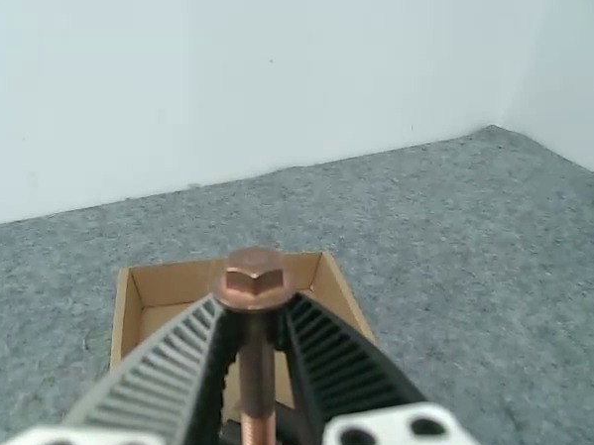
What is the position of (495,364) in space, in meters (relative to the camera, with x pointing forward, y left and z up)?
(0.326, -0.143, -0.102)

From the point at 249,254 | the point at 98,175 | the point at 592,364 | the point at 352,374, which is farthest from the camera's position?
the point at 98,175

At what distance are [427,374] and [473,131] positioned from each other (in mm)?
449

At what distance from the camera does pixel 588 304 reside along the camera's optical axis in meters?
0.385

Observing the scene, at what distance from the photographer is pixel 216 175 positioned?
48.7 cm

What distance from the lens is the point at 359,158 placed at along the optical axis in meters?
0.558

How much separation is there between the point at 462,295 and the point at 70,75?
14.64 inches

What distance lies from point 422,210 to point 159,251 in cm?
27.5

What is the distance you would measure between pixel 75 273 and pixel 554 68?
0.675m

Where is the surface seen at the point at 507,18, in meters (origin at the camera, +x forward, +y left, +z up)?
(0.575, -0.268, 0.260)

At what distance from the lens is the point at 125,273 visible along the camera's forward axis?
299mm

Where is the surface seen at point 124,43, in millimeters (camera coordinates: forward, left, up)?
(369, 142, 148)

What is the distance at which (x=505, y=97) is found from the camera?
65.4cm

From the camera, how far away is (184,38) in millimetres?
388

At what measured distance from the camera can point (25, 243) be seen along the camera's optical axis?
0.352m

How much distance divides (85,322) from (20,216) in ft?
0.553

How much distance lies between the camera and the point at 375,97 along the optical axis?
543mm

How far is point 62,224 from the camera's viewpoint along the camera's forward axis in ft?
1.251

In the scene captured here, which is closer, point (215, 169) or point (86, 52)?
point (86, 52)

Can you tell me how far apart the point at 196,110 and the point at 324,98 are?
14.7 cm

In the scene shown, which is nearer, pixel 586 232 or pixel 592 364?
pixel 592 364

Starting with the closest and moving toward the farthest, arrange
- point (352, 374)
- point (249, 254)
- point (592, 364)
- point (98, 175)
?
point (352, 374)
point (249, 254)
point (592, 364)
point (98, 175)

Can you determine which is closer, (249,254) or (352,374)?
(352,374)
